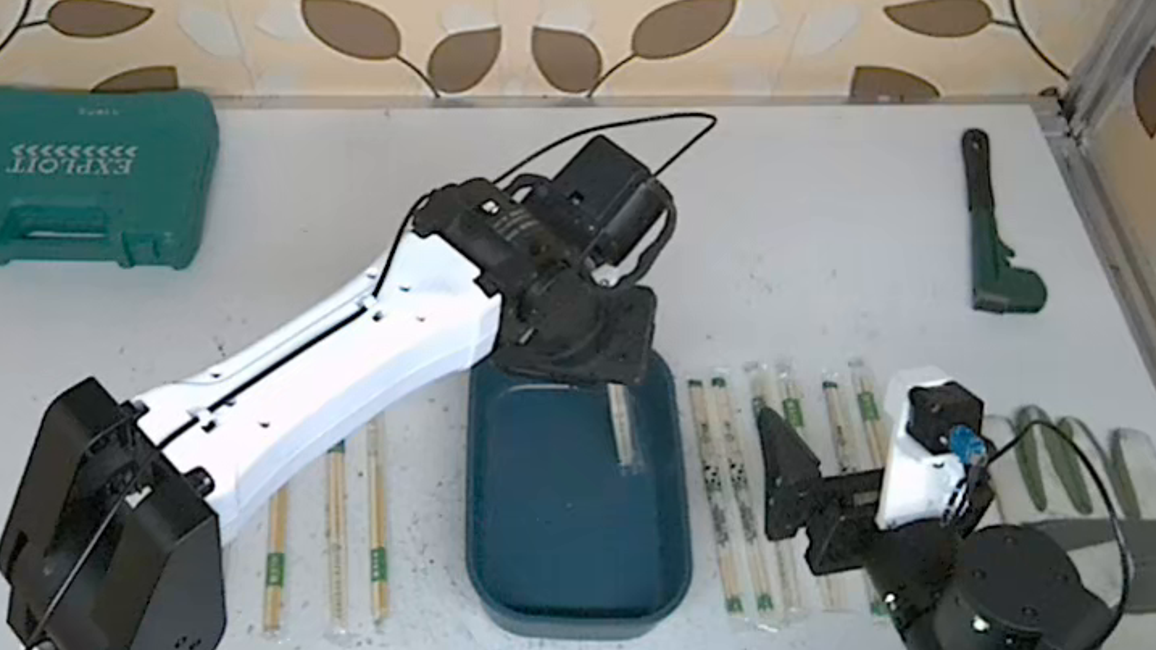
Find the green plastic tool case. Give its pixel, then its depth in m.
(120, 178), 1.110 m
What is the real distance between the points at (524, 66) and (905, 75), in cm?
40.0
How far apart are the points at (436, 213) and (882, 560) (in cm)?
33.0
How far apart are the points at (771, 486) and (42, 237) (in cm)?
69.7
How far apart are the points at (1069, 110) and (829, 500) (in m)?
0.76
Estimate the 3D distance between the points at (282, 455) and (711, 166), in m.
0.77
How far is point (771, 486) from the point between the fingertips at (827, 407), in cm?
7.1
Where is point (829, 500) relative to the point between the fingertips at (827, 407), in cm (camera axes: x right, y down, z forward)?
-2.5, 4.2, -8.1
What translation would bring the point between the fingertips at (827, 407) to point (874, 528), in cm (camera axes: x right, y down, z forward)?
-0.1, 5.6, -8.6
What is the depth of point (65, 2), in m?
1.17
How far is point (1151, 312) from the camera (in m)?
1.12
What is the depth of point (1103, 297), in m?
1.08
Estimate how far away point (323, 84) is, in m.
1.24
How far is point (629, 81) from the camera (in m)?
1.24
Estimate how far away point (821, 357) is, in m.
1.04
